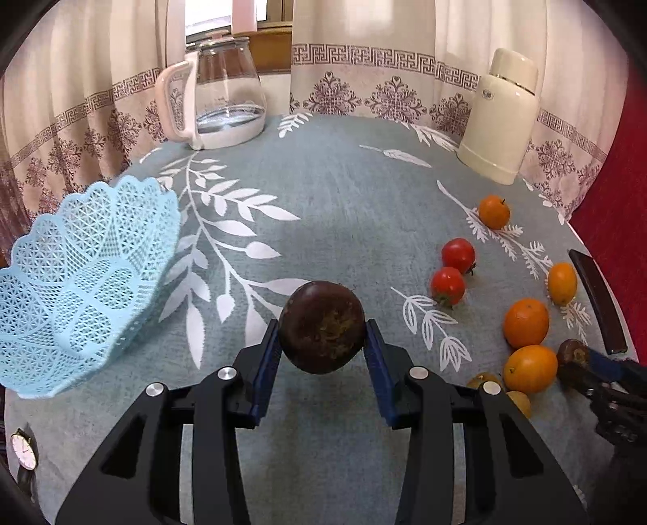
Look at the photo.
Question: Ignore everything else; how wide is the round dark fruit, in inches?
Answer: 1.6 inches

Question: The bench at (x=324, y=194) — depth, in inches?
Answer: 9.9 inches

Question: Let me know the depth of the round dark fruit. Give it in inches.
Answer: 4.0 inches

